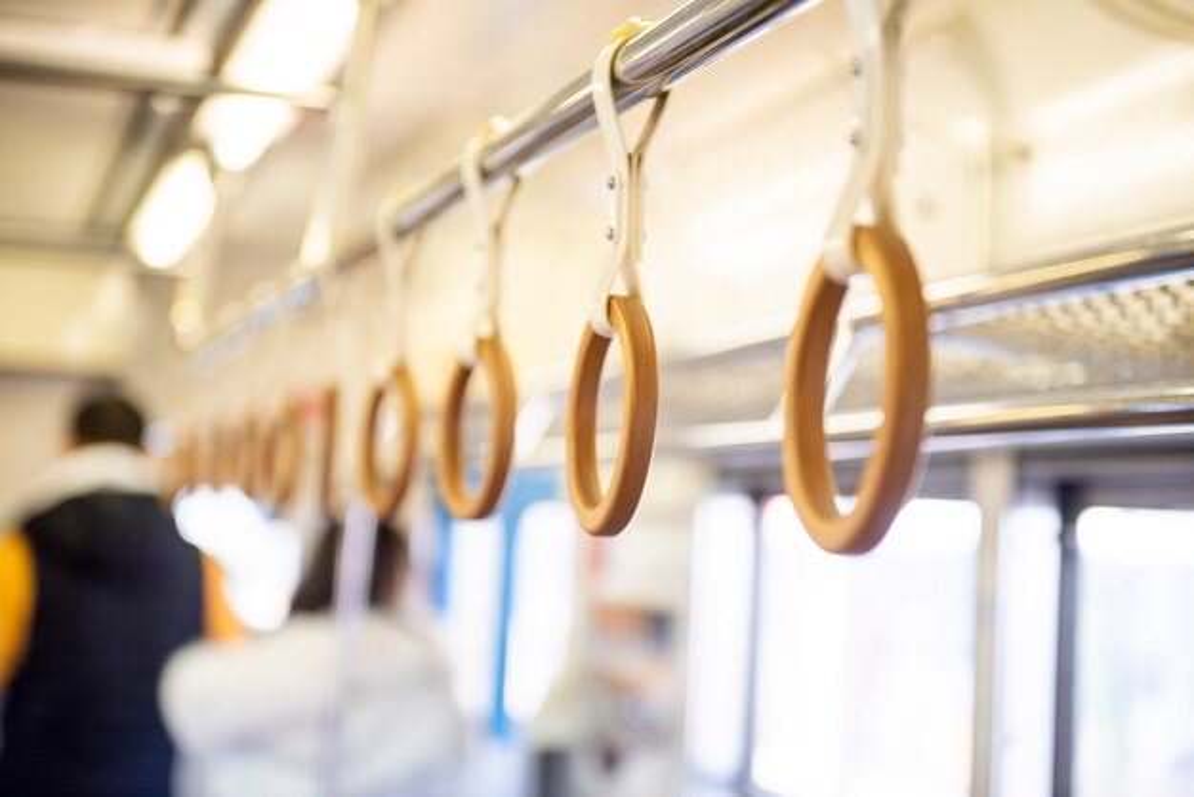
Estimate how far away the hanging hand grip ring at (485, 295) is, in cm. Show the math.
Endpoints: (502, 118), (470, 520)
True size ≈ 35.6 cm
Size in the image = √((502 − 470)² + (520 − 118)²) = 403 px
Focal length ≈ 1280 px
Distance from the camera = focal length × true size ÷ size in the image = 1280 × 35.6 ÷ 403 = 113.1 cm
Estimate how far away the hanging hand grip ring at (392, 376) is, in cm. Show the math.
Endpoints: (406, 197), (382, 518)
True size ≈ 36.6 cm
Size in the image = √((406 − 382)² + (518 − 197)²) = 322 px
Distance from the camera = focal length × true size ÷ size in the image = 1280 × 36.6 ÷ 322 = 145.5 cm
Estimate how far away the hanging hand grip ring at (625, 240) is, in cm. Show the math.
Endpoints: (641, 22), (602, 536)
True size ≈ 35.1 cm
Size in the image = √((641 − 602)² + (536 − 22)²) = 515 px
Distance from the camera = focal length × true size ÷ size in the image = 1280 × 35.1 ÷ 515 = 87.2 cm
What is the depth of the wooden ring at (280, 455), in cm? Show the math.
Endpoints: (298, 402), (272, 506)
True size ≈ 17.0 cm
Size in the image = √((298 − 272)² + (506 − 402)²) = 107 px
Distance from the camera = focal length × true size ÷ size in the image = 1280 × 17.0 ÷ 107 = 203.4 cm
